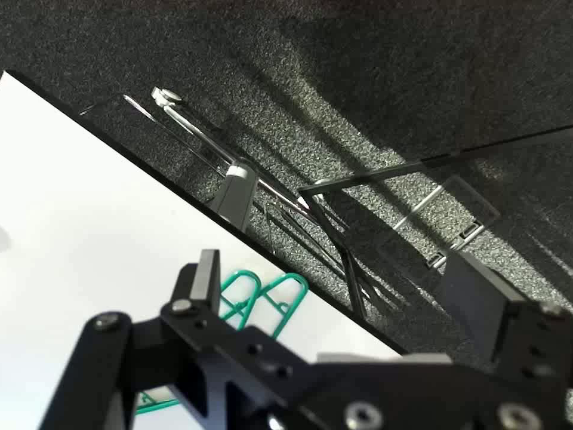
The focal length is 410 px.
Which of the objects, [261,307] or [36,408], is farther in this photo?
[36,408]

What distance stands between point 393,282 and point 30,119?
1.225 meters

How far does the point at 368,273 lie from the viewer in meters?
1.439

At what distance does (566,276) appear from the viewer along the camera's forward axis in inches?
55.97

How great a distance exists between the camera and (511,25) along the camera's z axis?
1.135 m

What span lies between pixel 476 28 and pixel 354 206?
58.4cm

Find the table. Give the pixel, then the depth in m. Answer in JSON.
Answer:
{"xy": [76, 227], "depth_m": 0.567}

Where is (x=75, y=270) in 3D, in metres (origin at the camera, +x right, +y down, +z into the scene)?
(-0.321, 0.084, 0.594)

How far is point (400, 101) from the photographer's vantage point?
1.213m

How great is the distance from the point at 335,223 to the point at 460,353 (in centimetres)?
69.8

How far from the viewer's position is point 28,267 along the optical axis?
59.5cm

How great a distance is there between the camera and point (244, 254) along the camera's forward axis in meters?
0.578

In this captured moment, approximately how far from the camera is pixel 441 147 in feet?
4.137

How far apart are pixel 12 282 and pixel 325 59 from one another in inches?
37.50

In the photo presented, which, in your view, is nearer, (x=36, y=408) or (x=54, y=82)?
(x=36, y=408)

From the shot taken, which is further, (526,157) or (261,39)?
(526,157)

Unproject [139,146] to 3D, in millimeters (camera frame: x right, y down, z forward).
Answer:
(-473, -220, 1274)

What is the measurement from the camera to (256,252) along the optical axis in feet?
1.891
